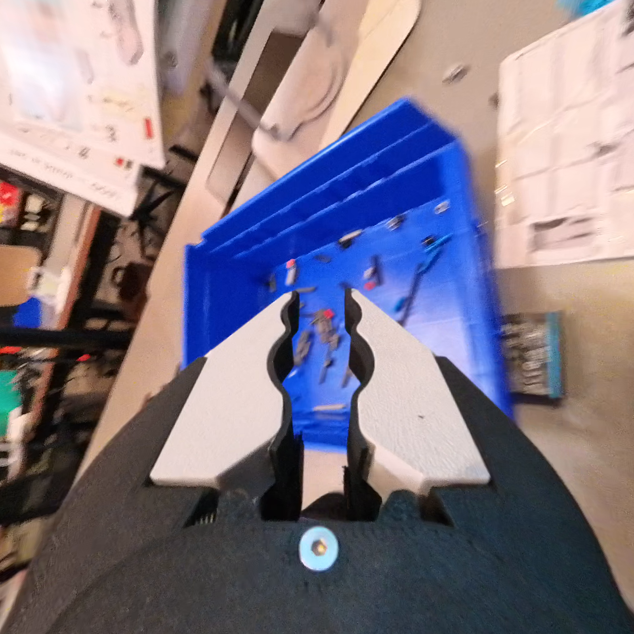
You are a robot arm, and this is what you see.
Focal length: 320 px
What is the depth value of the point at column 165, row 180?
Estimated at 1.87 metres.
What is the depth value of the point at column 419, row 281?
Estimated at 0.28 metres.
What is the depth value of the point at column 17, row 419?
Estimated at 2.08 metres.
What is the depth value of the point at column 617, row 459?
Estimated at 0.18 metres.
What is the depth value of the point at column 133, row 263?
Estimated at 2.26 metres.
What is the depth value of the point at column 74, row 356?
Estimated at 2.19 metres.
